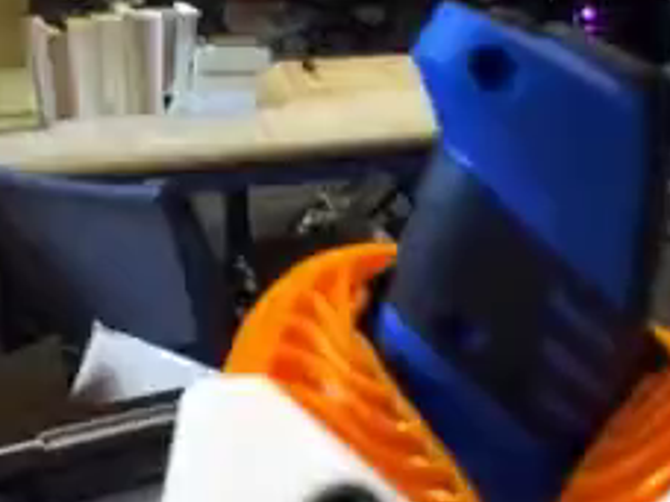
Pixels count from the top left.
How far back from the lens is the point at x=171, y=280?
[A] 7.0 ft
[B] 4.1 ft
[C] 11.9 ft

[B] 4.1 ft

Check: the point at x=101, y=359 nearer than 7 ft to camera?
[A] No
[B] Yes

[B] Yes

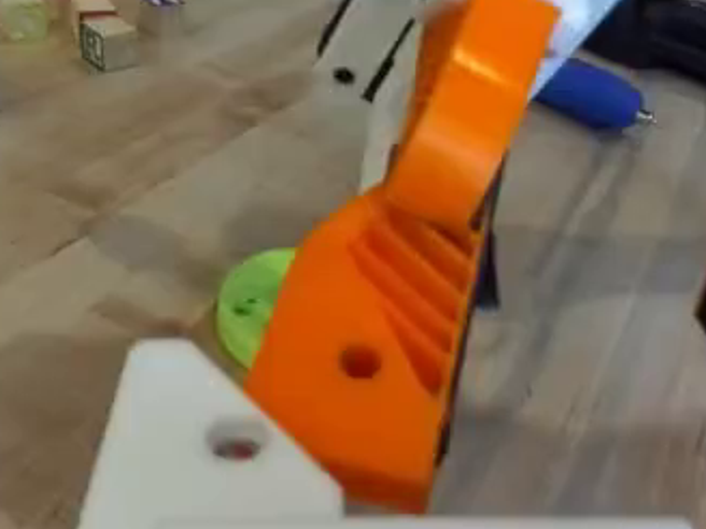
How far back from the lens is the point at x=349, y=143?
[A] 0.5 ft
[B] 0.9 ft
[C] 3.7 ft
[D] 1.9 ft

[D] 1.9 ft

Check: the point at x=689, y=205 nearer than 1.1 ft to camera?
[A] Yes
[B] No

[B] No

